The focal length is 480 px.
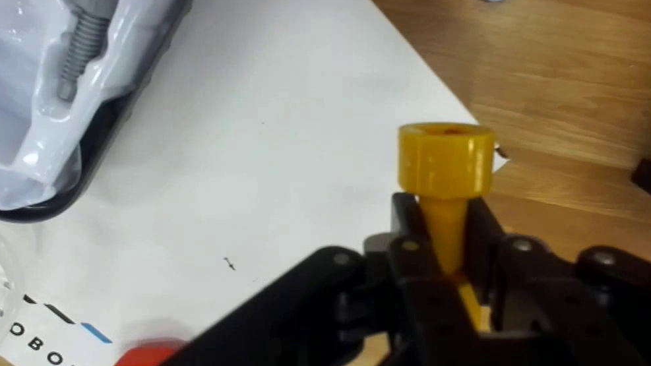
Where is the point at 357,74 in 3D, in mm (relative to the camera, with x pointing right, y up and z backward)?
(16, 56, -246)

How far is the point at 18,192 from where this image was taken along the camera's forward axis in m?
0.231

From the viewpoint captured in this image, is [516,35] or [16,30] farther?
[516,35]

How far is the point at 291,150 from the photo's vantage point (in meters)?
0.267

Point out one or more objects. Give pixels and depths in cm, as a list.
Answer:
- grey bolt [88,28]: 19.5 cm

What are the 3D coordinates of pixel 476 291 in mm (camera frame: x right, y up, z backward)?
(47, -34, -148)

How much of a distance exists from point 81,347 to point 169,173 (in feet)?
0.475

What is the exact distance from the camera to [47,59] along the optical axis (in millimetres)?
201

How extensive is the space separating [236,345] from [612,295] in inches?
3.43

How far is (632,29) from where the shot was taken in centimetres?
32.3

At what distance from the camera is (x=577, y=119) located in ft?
1.138

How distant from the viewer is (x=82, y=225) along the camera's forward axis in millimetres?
299

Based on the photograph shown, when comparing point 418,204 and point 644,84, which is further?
point 644,84

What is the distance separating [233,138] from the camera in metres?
0.268

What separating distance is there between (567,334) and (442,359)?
0.026 meters

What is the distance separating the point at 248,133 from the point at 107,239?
0.374 ft

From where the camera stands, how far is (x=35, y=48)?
0.233 m

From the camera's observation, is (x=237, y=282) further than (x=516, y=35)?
No
